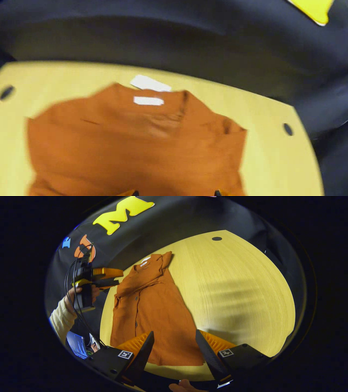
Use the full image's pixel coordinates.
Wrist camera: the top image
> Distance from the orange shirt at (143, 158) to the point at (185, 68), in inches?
10.2 inches
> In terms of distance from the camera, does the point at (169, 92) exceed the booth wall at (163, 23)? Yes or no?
yes
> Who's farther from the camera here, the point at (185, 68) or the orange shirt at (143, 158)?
the point at (185, 68)
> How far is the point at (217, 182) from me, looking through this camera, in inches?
8.4 inches
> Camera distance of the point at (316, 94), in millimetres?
438 millimetres
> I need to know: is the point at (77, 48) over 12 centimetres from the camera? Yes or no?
yes
